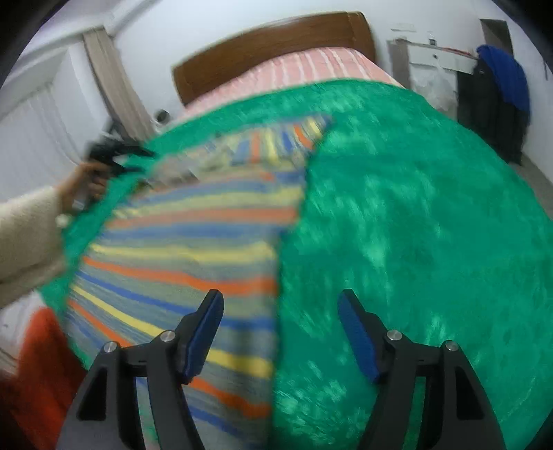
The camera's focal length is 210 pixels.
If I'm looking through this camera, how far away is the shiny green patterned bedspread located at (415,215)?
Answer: about 0.158 m
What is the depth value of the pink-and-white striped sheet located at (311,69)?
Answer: about 1.057 m
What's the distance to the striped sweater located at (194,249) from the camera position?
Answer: about 0.195 m
